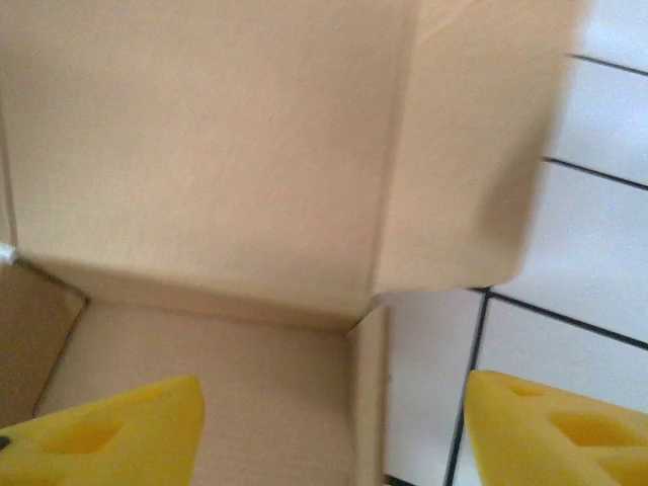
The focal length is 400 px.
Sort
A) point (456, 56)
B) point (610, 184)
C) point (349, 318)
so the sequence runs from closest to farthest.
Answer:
1. point (456, 56)
2. point (349, 318)
3. point (610, 184)

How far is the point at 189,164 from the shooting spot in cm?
14.2

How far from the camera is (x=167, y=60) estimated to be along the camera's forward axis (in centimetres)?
13.1

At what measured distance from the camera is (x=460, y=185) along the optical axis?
12.8 cm

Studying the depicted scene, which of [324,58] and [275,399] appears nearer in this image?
[324,58]

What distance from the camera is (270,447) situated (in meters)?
0.177

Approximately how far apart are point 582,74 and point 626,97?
0.105 ft

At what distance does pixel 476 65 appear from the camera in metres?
0.115

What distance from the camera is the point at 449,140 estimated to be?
124mm

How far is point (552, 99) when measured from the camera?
0.112 m

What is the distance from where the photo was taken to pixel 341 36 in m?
0.123

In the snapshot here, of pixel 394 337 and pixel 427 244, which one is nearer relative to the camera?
pixel 427 244

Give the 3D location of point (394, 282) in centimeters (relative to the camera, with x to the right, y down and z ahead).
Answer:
(2.6, 1.3, 14.7)

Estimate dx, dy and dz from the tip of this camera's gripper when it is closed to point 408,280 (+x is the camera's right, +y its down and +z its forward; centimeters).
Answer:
(2.9, -2.2, 5.2)

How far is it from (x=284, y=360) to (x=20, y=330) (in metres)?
0.113

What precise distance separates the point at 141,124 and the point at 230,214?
43 millimetres

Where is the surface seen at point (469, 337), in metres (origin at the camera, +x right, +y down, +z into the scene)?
(0.073, 0.045, 0.200)

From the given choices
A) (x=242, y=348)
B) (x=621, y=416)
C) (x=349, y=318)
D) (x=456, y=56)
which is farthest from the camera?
(x=242, y=348)

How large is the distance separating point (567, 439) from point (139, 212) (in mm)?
146

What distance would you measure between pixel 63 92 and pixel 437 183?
132mm

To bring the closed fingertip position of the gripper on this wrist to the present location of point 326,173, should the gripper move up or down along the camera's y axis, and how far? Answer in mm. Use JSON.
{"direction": "up", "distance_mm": 60}

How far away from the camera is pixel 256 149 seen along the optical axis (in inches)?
5.44

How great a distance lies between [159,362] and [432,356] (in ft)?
0.435

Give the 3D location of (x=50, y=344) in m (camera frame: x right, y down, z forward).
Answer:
(-0.126, 0.045, 0.182)

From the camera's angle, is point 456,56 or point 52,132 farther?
point 52,132

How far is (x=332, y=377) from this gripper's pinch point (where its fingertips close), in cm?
10.1

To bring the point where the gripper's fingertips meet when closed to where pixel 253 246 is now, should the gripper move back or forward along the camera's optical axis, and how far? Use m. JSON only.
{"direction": "forward", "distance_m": 0.058}
